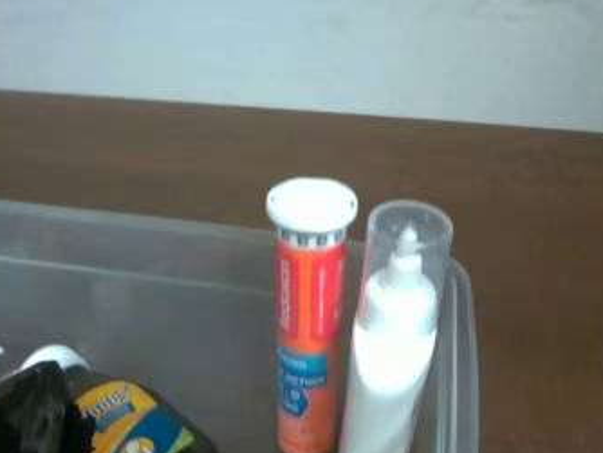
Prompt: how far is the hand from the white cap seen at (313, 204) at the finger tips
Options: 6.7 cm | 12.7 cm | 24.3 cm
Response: 12.7 cm

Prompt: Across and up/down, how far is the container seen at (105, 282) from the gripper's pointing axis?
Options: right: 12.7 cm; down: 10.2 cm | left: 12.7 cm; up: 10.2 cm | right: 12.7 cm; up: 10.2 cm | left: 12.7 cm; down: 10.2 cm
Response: left: 12.7 cm; down: 10.2 cm

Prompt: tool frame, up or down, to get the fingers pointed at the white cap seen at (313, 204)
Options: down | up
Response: down

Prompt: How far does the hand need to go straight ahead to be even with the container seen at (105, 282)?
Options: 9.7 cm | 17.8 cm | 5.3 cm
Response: 17.8 cm

